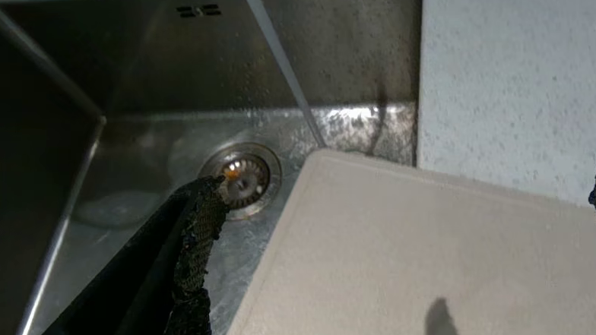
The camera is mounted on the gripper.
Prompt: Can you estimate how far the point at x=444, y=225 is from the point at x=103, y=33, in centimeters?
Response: 50.0 cm

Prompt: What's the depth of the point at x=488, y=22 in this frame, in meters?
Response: 0.398 m

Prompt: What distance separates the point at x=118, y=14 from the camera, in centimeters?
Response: 61.2 cm

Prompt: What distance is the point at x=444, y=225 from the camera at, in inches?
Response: 12.6 in

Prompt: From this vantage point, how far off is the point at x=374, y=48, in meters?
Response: 0.571 m

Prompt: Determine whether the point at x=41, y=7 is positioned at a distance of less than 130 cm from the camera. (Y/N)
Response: Y

